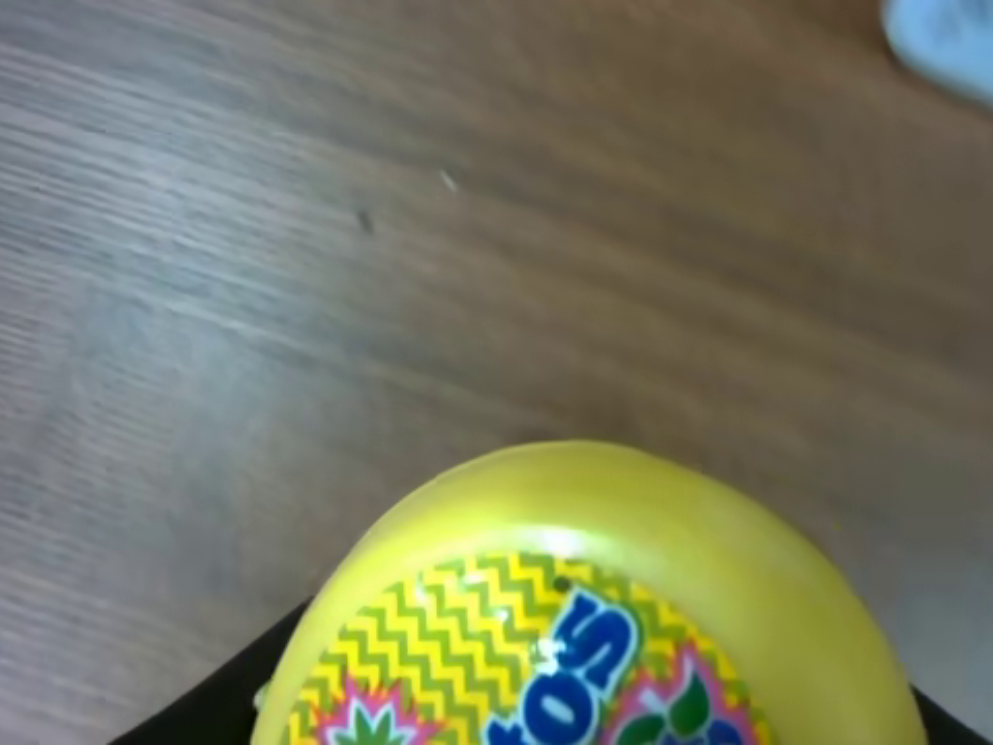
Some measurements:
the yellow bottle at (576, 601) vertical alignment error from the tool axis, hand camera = up 2.9 centimeters
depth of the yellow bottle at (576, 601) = 5.7 centimeters
